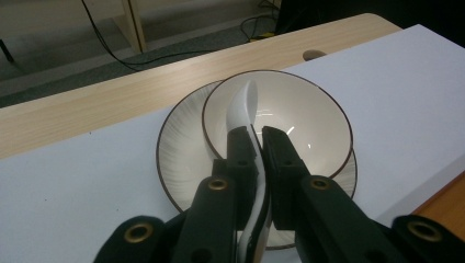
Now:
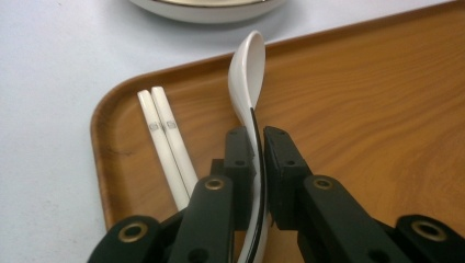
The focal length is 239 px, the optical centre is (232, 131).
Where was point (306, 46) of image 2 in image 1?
hidden
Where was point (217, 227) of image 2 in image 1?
on the gripper
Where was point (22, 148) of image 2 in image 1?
out of view
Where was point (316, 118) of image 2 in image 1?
out of view
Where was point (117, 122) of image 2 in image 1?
out of view
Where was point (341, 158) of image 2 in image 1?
out of view
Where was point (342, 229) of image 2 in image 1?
on the gripper
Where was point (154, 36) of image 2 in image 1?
hidden
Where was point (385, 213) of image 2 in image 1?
out of view
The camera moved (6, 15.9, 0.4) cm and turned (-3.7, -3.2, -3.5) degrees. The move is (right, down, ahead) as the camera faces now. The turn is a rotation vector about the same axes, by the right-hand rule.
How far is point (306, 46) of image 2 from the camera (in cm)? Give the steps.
Match in image 1: hidden, so can't triangulate
Estimated depth: about 18.6 cm
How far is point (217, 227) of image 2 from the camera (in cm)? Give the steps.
Match in image 1: it moves with the camera, so can't triangulate
Estimated depth: about 5.3 cm
